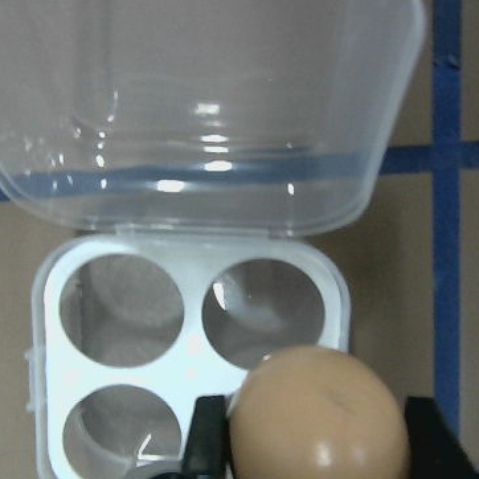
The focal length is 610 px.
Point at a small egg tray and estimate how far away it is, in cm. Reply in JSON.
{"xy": [152, 320], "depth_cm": 23.0}
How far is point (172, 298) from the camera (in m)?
0.228
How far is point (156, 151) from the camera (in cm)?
22.0
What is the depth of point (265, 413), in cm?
13.5
